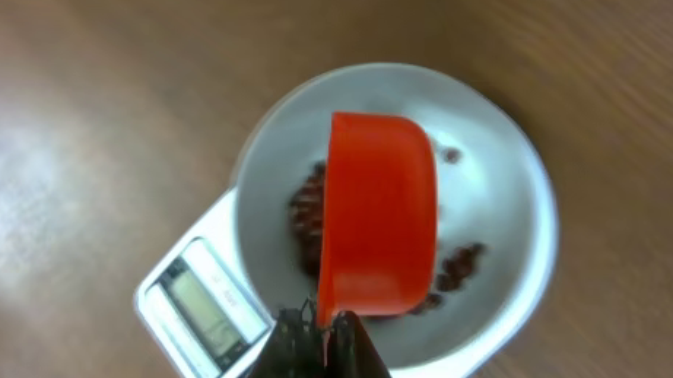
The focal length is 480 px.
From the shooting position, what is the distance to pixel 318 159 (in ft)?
0.773

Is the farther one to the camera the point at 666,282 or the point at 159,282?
the point at 159,282

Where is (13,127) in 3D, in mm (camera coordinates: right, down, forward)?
(-239, -45, 341)

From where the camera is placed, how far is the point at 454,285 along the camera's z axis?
216mm

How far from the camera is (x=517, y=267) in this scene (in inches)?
7.23

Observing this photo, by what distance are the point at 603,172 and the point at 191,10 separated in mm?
275

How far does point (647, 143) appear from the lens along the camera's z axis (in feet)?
0.803

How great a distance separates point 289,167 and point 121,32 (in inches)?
7.86

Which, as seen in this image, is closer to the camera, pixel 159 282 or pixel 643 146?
pixel 643 146

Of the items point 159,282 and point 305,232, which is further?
point 159,282

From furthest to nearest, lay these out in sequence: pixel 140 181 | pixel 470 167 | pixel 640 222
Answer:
pixel 140 181 → pixel 640 222 → pixel 470 167

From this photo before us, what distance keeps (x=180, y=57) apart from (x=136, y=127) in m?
0.056

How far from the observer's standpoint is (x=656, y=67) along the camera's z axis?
0.248 m

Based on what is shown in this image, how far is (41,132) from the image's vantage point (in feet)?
1.099

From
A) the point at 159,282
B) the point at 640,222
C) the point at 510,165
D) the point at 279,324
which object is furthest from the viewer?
the point at 159,282

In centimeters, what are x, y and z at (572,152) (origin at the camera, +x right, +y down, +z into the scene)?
(12.5, -2.0, 25.2)

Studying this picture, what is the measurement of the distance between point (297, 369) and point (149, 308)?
236 mm

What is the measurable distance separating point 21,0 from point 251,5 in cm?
20.0

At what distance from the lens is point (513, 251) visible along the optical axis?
0.195 metres

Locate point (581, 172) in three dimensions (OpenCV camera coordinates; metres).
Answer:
(0.129, -0.009, 0.250)

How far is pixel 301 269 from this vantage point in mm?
220

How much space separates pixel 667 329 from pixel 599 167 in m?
0.083

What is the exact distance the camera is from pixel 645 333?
9.25 inches
